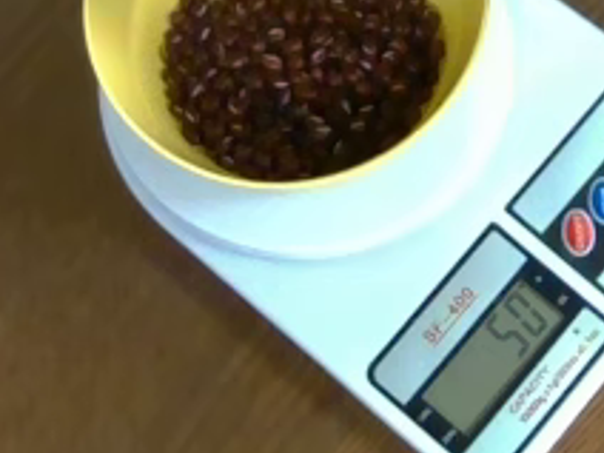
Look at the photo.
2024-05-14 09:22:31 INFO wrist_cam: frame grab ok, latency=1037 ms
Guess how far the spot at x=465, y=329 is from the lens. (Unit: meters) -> 0.306 m.
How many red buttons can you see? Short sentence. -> There is one red button in view.
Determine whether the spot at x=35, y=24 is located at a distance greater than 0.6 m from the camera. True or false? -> False.
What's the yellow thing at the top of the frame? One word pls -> Bowl
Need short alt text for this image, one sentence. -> Small dark red beans being weighed on a white digital kitchen scale on a wooden surface.
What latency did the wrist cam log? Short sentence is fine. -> The logged latency was 1037 ms.
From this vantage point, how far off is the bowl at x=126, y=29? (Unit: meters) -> 0.295 m.
